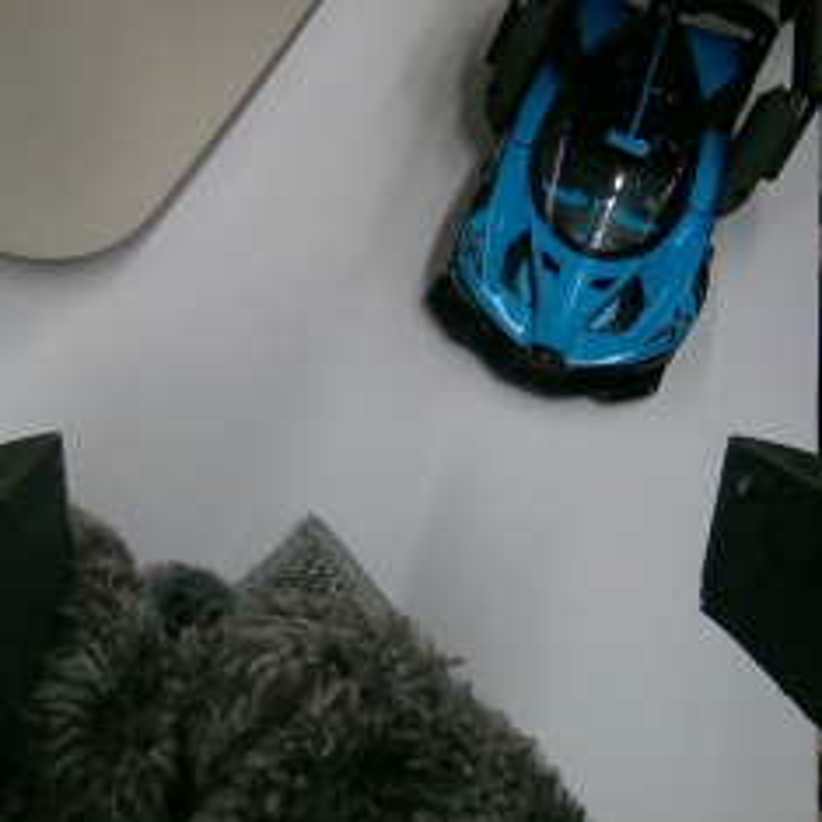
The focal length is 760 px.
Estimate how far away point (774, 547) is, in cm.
8.5
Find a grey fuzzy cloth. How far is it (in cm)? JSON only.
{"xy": [253, 708], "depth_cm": 9.1}
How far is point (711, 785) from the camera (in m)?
0.165
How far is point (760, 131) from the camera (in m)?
0.211
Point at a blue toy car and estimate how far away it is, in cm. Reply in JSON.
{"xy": [571, 288], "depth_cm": 19.7}
